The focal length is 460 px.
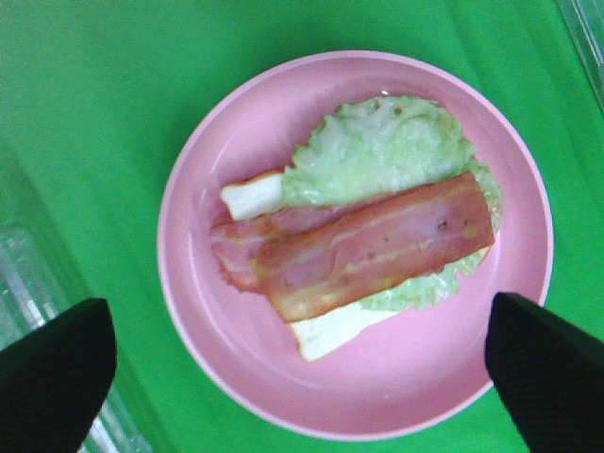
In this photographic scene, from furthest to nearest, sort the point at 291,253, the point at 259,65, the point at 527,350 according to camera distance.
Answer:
the point at 259,65, the point at 291,253, the point at 527,350

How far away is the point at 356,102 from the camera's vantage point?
257 mm

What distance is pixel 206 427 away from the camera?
0.914 ft

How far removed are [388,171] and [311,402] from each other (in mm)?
135

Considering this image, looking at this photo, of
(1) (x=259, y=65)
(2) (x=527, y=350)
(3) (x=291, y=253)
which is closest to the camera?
(2) (x=527, y=350)

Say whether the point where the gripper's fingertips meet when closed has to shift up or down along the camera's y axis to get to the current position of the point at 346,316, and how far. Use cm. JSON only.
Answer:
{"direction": "down", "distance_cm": 2.8}

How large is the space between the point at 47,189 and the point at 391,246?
189mm

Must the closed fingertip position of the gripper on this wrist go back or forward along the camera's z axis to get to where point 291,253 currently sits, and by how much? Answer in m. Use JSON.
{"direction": "forward", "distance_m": 0.118}

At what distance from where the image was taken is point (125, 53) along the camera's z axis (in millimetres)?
256

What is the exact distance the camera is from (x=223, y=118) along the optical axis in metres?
0.238

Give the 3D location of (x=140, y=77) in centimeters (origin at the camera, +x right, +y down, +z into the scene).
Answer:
(-8.8, -7.0, 25.7)

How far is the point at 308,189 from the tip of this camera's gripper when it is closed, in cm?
12.5

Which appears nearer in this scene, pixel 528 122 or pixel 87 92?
pixel 87 92

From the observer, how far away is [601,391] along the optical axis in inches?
3.20

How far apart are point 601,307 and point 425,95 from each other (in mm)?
176

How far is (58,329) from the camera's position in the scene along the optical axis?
9.8cm

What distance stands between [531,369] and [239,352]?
18.7cm

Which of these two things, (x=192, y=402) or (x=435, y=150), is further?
(x=192, y=402)

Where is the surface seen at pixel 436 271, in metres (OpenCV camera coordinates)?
(0.072, 0.035, 0.248)

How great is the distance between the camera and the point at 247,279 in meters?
0.251

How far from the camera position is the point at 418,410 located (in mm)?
260

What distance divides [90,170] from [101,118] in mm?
29

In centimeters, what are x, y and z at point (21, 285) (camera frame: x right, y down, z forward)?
(-15.6, 4.4, 26.2)

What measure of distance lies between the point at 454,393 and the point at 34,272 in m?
0.243

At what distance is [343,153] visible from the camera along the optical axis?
239 millimetres

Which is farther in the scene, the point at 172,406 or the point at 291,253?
the point at 172,406

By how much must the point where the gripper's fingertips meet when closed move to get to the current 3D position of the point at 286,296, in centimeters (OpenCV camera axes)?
(-0.7, 1.6, 12.3)
